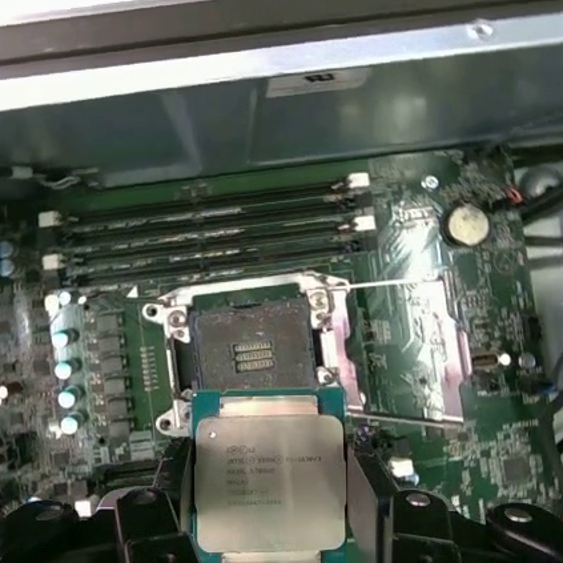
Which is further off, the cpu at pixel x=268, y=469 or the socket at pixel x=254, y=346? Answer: The socket.
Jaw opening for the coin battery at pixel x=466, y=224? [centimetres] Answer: 2.2 centimetres.
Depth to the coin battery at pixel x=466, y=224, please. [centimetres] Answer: 25.9 centimetres.
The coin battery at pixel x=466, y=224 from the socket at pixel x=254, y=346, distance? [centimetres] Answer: 12.0 centimetres.
